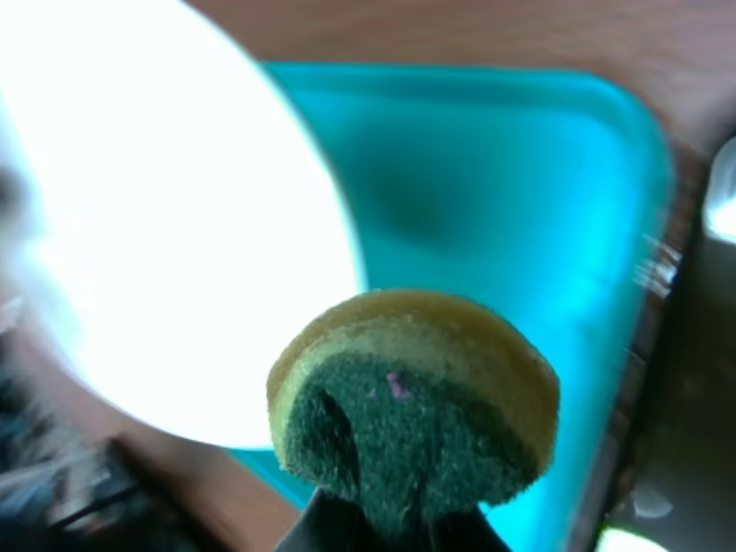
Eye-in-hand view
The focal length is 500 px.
Need depth of the surface at x=132, y=187 from the camera. Use inches. Roughly is fine. Format: JSON Answer: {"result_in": 8}
Would you say the surface at x=634, y=68 or the surface at x=419, y=489 is farther from the camera? Format: JSON Answer: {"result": "surface at x=634, y=68"}
Quick one: depth of the surface at x=673, y=198 in inches? Roughly is fine. Format: JSON Answer: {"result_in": 8}
Tell me the distance from the viewpoint to the surface at x=692, y=284. Use inches. Roughly is fine. Format: JSON Answer: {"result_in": 8}
Find the distance between the surface at x=98, y=167 and the camera. Use inches. Roughly is fine. Format: JSON Answer: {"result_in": 8}
Would you say the surface at x=658, y=143 lies more than 4 inches from where the camera is? Format: JSON Answer: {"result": true}
how far apart the surface at x=658, y=143 and the surface at x=98, y=167
Use inches. Roughly is fine. Format: JSON Answer: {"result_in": 9}
